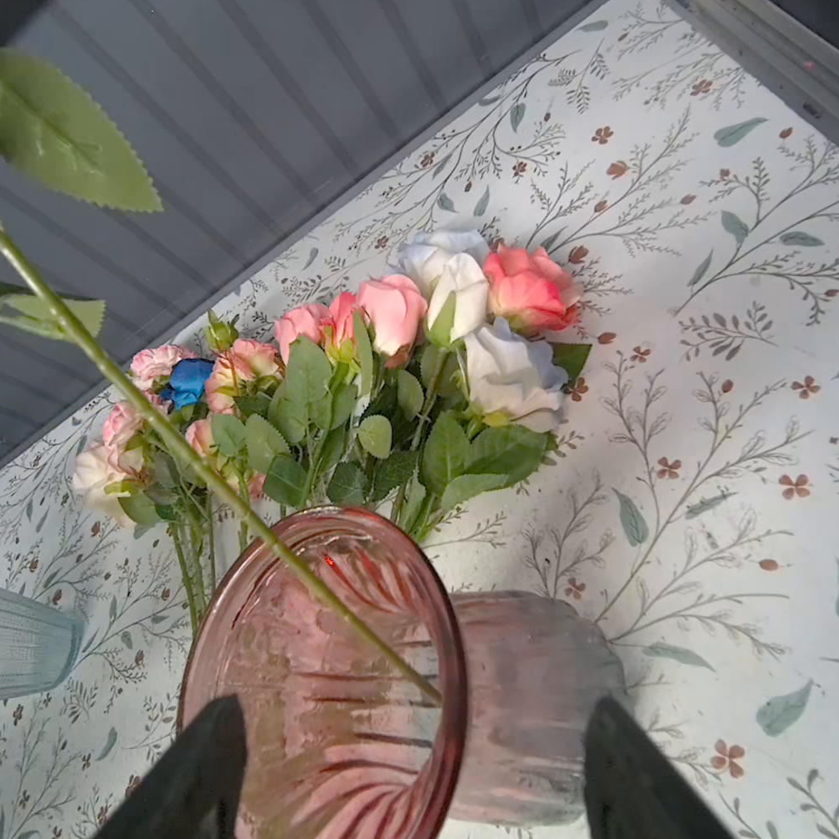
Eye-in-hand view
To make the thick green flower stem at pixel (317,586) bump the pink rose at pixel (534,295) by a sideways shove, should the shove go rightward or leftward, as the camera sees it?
rightward
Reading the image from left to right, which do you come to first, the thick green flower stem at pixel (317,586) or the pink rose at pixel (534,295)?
the thick green flower stem
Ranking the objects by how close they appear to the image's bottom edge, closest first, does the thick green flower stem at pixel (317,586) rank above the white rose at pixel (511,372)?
yes
